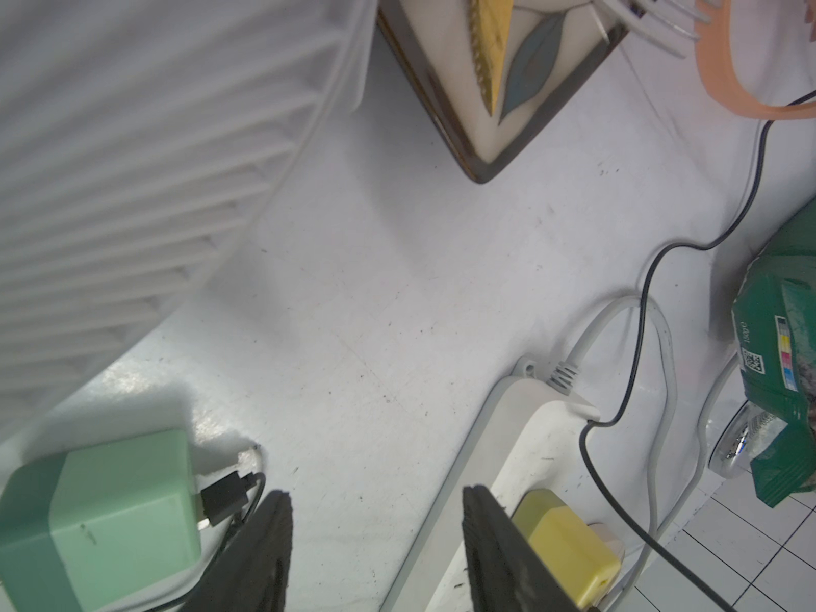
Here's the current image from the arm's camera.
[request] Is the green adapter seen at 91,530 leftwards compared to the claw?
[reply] Yep
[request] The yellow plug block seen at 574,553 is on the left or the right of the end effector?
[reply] Right, as far as I can tell.
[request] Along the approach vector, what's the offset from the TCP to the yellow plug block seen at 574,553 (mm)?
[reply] The yellow plug block seen at 574,553 is 45 millimeters ahead.
